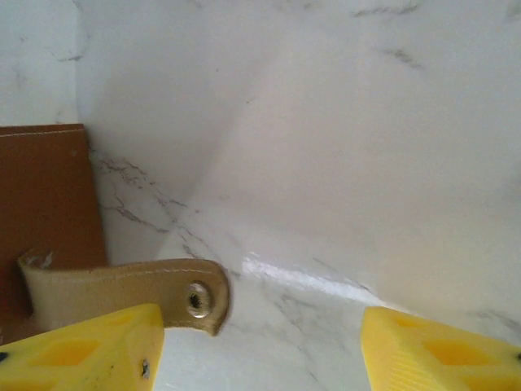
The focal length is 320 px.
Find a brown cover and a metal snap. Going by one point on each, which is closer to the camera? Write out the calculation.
Brown cover: pixel (50, 211), depth ≈ 13.3 cm
Metal snap: pixel (199, 303), depth ≈ 9.3 cm
Depths: 9.3 < 13.3
Closer: metal snap
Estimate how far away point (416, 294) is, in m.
0.10
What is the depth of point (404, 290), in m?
0.10
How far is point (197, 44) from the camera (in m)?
0.11
